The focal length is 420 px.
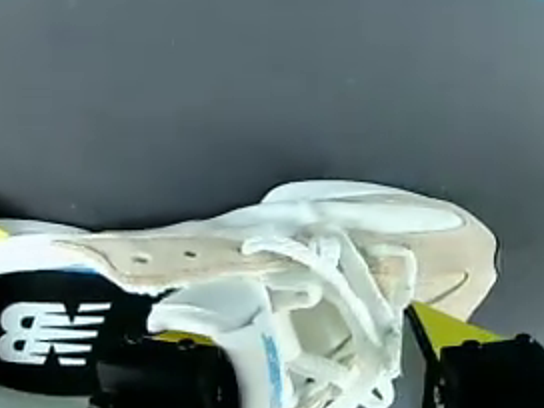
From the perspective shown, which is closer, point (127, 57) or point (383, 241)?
point (383, 241)

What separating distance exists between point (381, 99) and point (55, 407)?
238 mm

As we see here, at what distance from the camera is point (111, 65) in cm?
20.2

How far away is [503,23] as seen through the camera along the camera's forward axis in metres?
0.259

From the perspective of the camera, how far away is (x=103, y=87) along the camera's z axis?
0.202 meters

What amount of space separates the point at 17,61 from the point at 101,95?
56mm

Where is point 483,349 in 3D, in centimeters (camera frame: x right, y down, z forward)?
(5.0, 3.7, 8.9)

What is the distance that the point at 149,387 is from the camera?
0.084 m

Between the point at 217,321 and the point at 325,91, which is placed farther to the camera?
the point at 325,91

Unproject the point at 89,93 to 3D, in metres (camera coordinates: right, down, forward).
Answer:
(-0.097, -0.055, 0.200)

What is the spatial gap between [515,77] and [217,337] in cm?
28.0

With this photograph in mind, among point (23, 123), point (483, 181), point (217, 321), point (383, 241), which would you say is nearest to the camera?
point (217, 321)

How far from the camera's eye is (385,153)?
239 mm

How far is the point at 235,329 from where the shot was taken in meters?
0.105

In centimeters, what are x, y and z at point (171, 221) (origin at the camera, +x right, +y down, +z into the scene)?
(-5.2, 0.9, 21.3)

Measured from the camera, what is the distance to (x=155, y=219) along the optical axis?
211 millimetres

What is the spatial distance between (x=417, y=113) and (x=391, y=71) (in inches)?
1.21

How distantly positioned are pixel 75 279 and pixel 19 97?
0.103 meters

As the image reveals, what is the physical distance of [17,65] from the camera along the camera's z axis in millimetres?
190

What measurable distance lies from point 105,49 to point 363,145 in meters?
0.154

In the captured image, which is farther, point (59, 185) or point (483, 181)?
point (483, 181)

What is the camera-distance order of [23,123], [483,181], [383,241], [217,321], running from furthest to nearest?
[483,181] > [23,123] > [383,241] > [217,321]

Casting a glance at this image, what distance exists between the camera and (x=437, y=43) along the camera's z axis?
0.246 meters
